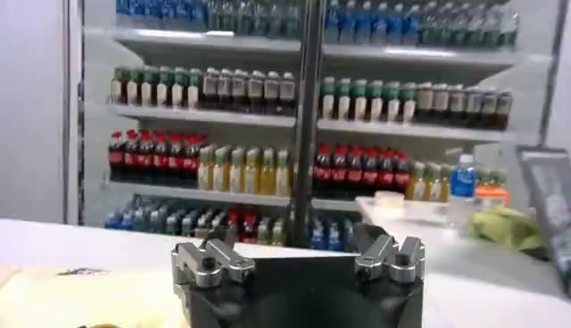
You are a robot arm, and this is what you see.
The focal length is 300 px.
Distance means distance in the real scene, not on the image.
distance pixel [177, 311] to pixel [190, 87]	119 centimeters
distance pixel [82, 297] to pixel [479, 201]	103 centimeters
Euclidean distance pixel [351, 234] to pixel [432, 120]	64 centimeters
